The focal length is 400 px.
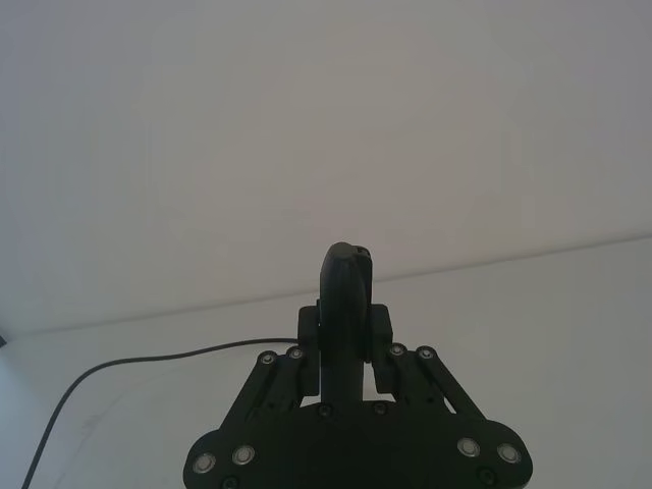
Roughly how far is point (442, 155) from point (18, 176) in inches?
20.77

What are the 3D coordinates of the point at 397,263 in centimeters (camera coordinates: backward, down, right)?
(-50.5, 2.4, 8.8)

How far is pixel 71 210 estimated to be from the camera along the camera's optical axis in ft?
1.74

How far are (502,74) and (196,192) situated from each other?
36.4 cm

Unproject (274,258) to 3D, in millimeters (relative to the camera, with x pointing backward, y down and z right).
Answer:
(-534, 18, -71)

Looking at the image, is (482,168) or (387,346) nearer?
(387,346)

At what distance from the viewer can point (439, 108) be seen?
15.84 inches

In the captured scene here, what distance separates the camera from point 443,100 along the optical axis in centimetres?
39.8

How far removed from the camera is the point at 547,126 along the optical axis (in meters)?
0.40

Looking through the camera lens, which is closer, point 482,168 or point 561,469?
point 561,469

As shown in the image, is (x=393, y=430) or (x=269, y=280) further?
(x=269, y=280)

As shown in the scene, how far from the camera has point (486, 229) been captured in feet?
1.53

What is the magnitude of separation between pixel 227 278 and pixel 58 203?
0.24 meters

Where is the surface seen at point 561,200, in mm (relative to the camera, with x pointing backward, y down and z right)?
(-440, -49, 259)

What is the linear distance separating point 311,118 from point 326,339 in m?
0.32

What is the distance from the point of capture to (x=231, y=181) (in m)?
0.48

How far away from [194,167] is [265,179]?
0.09 meters

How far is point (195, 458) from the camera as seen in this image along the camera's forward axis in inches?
4.01

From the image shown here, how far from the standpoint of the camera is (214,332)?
50.2 cm

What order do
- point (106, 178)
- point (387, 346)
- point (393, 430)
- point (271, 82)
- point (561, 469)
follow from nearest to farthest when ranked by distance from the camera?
point (393, 430), point (387, 346), point (561, 469), point (271, 82), point (106, 178)

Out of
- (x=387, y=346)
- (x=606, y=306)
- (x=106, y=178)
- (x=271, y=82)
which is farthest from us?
(x=106, y=178)

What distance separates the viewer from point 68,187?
513mm

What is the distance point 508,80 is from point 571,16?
0.07 m
